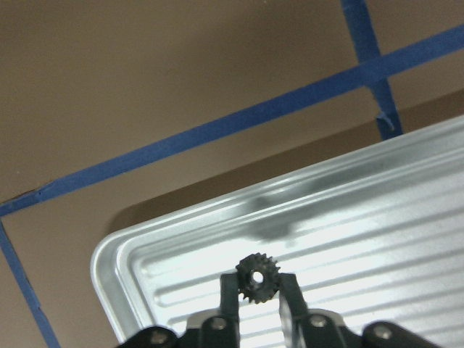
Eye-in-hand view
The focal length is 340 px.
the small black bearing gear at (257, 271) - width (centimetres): 2
